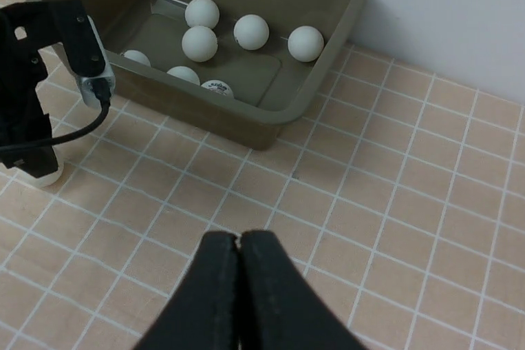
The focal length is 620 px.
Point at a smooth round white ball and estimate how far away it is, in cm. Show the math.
Position in the image: (199, 37)
Opposite edges: (181, 44), (217, 44)
Size in the image = 217 - 181 = 36 px
Physical size ~ 4.0 cm
Distance = focal length * physical size / size in the image = 620 * 4.0 / 36 = 68.9 cm
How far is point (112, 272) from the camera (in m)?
0.544
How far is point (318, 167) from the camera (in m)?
0.622
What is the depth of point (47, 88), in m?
0.681
